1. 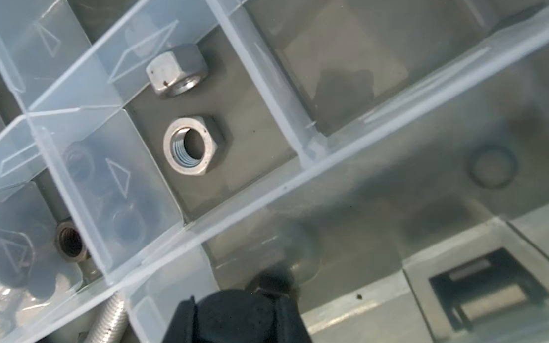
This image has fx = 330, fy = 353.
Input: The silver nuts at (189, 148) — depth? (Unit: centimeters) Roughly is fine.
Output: 15 cm
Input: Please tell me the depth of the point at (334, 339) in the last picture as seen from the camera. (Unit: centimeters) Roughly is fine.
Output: 14 cm
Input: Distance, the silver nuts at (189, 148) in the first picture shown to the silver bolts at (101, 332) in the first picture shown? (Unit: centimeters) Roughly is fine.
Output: 9 cm
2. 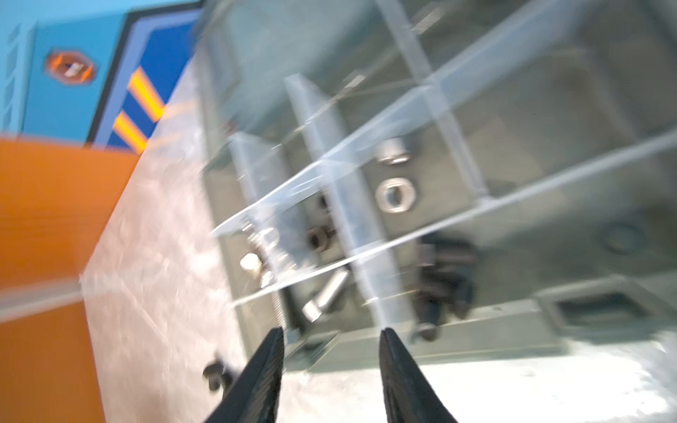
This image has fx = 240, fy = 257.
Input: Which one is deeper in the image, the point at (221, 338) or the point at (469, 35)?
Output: the point at (221, 338)
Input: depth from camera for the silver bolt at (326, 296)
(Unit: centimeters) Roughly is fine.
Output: 20 cm
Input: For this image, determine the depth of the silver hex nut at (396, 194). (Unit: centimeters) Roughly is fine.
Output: 18 cm
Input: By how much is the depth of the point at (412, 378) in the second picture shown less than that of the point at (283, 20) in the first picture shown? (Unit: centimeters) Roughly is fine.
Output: 7 cm
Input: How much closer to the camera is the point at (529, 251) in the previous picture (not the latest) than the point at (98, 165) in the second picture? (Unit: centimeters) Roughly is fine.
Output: 31 cm
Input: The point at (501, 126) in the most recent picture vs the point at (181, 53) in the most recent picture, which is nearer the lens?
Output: the point at (501, 126) in the most recent picture
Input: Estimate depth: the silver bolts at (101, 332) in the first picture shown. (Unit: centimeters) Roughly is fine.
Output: 16 cm
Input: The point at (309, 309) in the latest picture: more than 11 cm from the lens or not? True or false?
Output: true
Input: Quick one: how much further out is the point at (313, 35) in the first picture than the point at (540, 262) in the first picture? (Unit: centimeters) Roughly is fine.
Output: 2 cm
